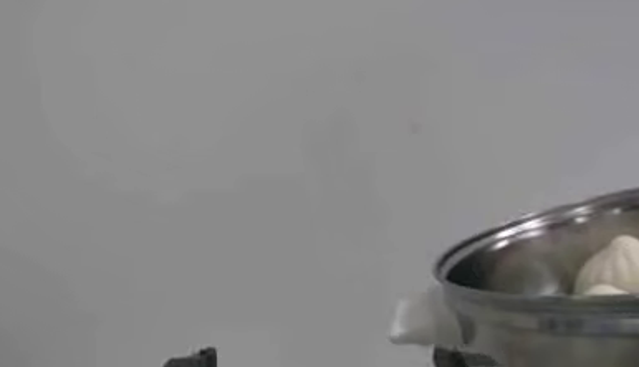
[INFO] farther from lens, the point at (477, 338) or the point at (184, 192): the point at (184, 192)
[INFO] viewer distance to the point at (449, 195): 65.6 centimetres
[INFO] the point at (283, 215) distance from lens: 64.7 centimetres
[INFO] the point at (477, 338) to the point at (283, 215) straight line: 37.4 centimetres
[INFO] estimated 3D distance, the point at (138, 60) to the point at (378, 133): 28.9 centimetres
